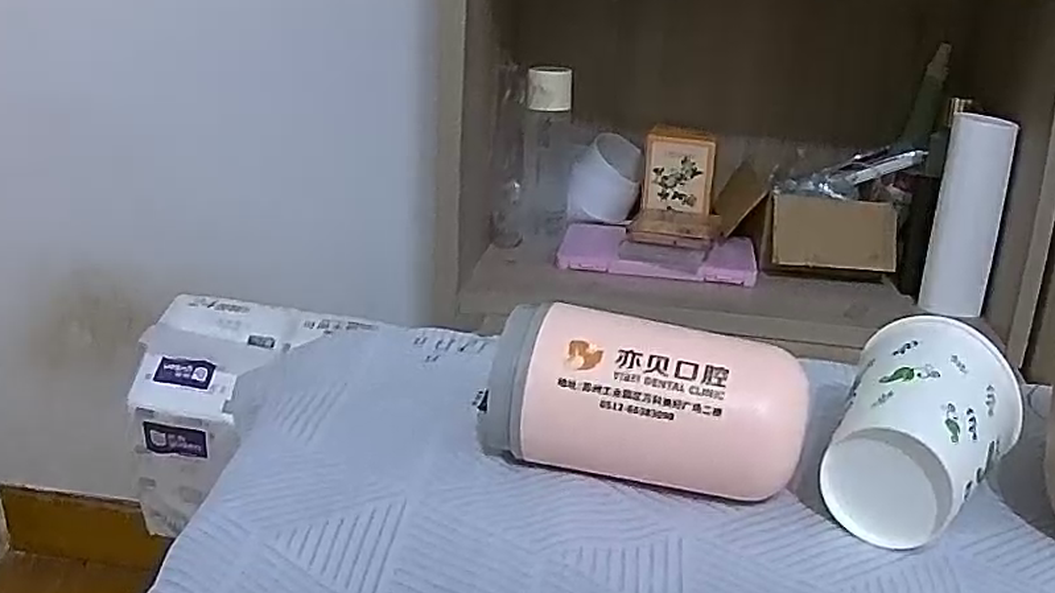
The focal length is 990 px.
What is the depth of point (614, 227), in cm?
91.2
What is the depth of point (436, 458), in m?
0.387
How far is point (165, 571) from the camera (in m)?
0.308
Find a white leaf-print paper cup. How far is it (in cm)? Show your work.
Pixel: (931, 418)
Opposite edges: (855, 384), (978, 482)
Span in pixels = √((978 − 855)² + (482 − 384)²) = 157 px
Physical span ≈ 6.0 cm
Distance = focal length × physical span ÷ span in pixels = 990 × 6.0 ÷ 157 = 37.8 cm
